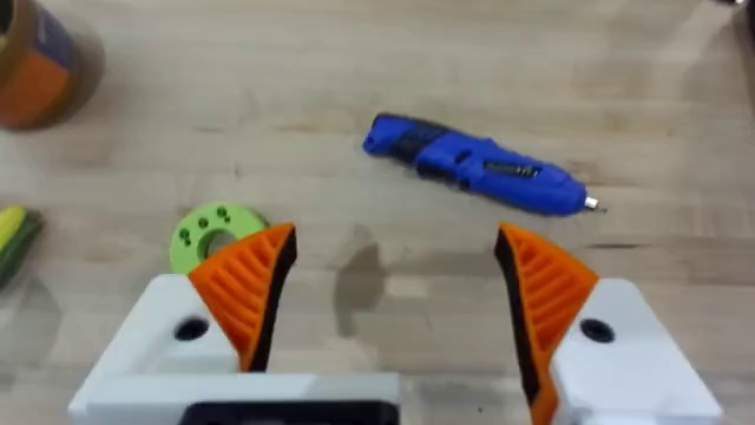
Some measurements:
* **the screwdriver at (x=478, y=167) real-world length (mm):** 230
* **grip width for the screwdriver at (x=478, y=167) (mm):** 50
